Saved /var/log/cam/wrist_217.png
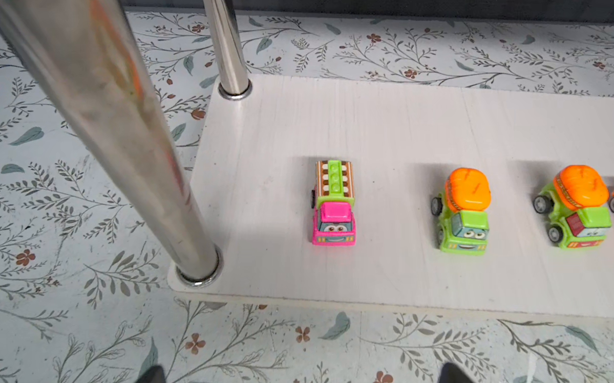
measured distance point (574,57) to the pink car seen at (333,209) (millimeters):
460
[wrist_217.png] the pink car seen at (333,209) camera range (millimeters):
223
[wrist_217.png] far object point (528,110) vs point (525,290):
point (528,110)
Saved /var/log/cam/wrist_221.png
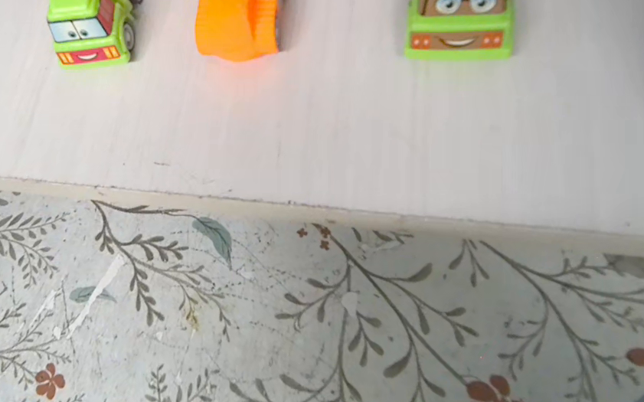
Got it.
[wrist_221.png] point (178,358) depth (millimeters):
217
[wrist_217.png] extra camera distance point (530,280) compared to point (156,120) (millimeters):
109
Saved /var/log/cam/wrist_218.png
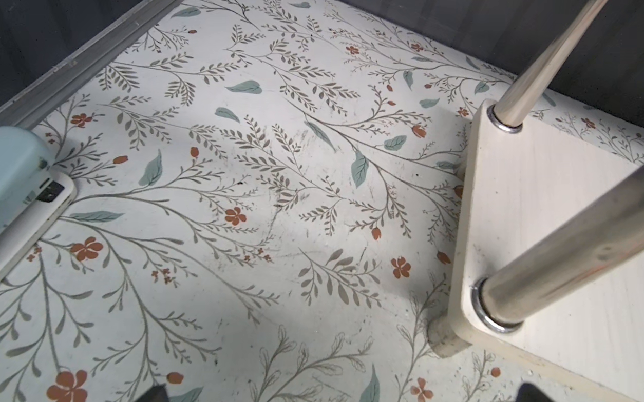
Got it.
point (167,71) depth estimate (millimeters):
322
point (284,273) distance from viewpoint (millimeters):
238
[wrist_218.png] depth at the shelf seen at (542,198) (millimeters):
236
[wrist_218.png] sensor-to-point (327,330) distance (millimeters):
223
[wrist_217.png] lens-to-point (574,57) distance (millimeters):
469
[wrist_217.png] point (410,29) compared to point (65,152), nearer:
point (65,152)
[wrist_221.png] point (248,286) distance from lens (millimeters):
225
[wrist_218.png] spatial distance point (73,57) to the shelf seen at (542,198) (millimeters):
460
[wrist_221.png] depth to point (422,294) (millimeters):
219
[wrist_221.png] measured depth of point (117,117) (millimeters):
181
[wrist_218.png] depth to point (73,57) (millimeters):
380
